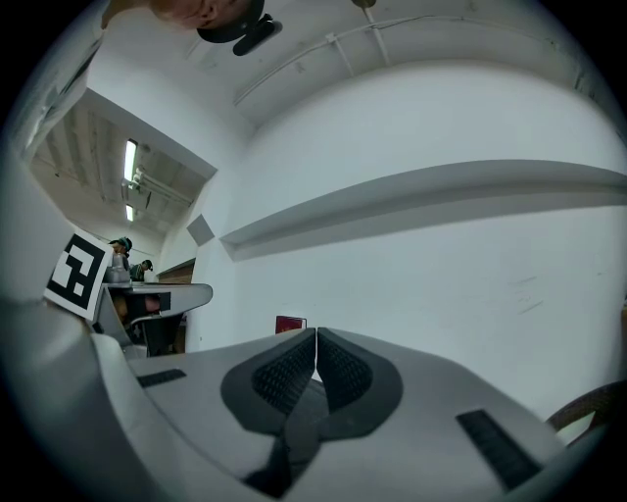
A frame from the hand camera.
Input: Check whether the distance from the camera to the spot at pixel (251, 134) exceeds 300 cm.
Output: No.
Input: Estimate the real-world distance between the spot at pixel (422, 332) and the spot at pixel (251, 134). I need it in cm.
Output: 239.5
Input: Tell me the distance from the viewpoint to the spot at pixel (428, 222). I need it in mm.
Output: 484
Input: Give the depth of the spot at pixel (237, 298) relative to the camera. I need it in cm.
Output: 93.6
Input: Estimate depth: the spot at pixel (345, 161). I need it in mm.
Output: 591
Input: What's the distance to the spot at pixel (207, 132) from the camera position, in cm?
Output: 101.1
